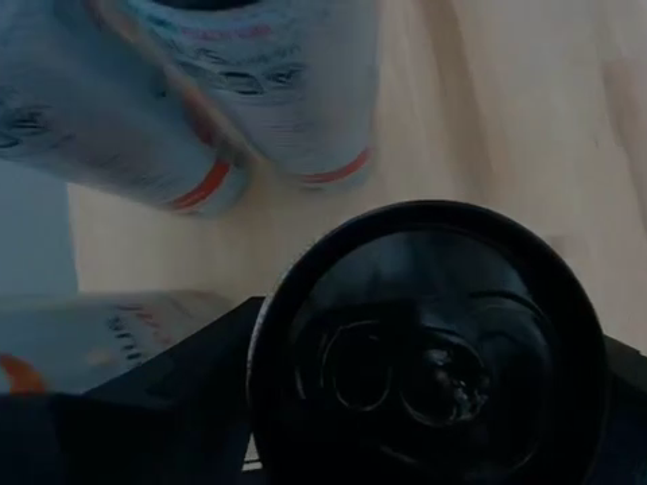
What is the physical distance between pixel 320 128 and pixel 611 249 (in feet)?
1.044

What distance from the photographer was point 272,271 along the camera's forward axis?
0.744ft

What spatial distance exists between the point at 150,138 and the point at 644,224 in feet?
1.237

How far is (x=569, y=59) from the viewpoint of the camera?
361mm

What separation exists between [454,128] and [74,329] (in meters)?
0.332

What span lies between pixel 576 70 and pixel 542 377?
1.254 feet

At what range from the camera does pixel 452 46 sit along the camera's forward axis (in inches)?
14.81

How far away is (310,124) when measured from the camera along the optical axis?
0.130 metres

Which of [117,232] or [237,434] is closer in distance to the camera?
[237,434]

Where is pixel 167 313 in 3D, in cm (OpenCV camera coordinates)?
(-5.6, 2.6, 16.3)

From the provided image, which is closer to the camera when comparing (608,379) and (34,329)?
(608,379)

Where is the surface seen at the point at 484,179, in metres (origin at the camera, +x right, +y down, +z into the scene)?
(0.137, -0.053, 0.361)

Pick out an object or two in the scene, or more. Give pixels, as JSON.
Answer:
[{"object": "can", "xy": [427, 342]}]

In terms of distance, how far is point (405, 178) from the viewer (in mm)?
222

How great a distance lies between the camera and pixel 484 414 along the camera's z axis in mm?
67

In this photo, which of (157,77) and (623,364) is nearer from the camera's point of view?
(623,364)

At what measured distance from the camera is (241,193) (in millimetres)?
230

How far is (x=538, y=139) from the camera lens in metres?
0.358
